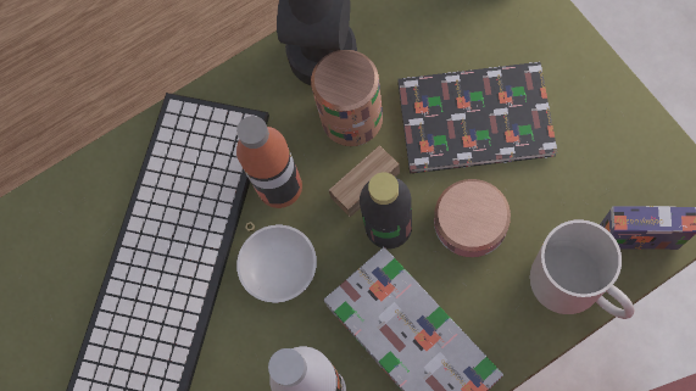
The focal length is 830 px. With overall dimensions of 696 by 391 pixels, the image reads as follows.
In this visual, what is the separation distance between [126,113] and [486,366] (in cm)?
106.1

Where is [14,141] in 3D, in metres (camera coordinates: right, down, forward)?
(-0.609, -0.098, 1.547)

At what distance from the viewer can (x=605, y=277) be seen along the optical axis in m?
0.890

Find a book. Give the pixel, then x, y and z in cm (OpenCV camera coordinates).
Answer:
[475, 117], at (15.2, -9.3, 98.1)

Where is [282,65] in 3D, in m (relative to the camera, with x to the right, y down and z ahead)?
(-0.082, -0.162, 1.040)

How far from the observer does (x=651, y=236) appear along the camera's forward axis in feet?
2.882

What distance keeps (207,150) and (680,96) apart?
1345 millimetres

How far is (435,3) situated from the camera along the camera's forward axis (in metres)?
1.050

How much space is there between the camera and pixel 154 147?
999 millimetres

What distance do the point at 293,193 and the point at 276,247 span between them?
0.218 feet

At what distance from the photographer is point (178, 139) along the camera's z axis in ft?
3.281

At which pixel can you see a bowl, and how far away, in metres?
(277, 263), 0.954 metres

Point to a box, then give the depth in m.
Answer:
(413, 340), 0.879 m

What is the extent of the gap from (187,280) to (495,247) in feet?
1.147

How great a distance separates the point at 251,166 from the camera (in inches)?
33.91

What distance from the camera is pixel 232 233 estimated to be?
3.154ft

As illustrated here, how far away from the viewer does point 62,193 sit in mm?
1009

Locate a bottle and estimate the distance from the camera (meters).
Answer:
(267, 162), 0.857 meters
